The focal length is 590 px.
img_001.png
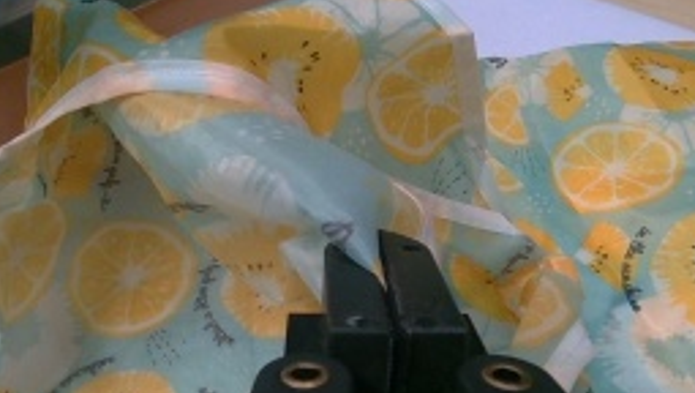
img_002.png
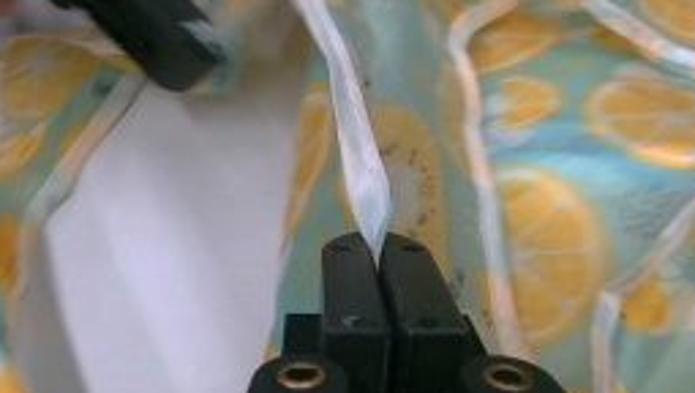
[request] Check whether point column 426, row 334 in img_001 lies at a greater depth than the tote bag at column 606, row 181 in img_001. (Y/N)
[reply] N
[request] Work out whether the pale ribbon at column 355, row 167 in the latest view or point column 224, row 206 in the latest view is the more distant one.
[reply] Point column 224, row 206 in the latest view
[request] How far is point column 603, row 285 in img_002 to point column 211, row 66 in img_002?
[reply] 13 centimetres
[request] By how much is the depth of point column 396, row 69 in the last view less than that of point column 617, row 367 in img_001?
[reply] 5 centimetres
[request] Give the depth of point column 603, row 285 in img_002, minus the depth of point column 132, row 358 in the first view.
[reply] -4 centimetres
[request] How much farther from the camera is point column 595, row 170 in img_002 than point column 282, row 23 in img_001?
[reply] 3 centimetres
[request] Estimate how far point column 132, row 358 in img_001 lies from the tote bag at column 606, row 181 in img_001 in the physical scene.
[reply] 20 centimetres
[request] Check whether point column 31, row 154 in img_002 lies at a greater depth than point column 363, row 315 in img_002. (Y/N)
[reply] Y
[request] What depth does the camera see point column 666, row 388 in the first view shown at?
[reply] 19 centimetres
